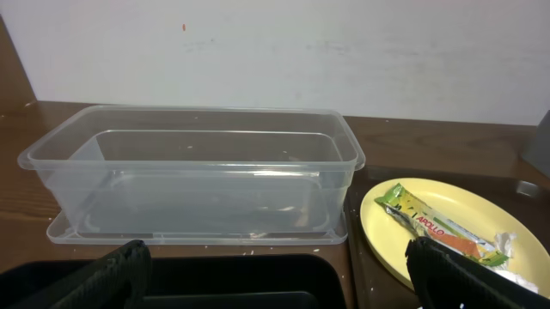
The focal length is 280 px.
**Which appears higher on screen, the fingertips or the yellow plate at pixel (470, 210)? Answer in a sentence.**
The yellow plate at pixel (470, 210) is higher in the camera image.

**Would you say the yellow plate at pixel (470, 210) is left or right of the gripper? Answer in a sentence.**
The yellow plate at pixel (470, 210) is positioned to the gripper's right.

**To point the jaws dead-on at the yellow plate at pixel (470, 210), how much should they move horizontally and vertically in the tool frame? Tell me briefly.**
Shift 241mm to the right and 142mm down.

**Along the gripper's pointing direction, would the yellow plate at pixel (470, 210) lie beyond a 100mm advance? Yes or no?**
yes

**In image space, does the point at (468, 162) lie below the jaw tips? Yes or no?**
No.

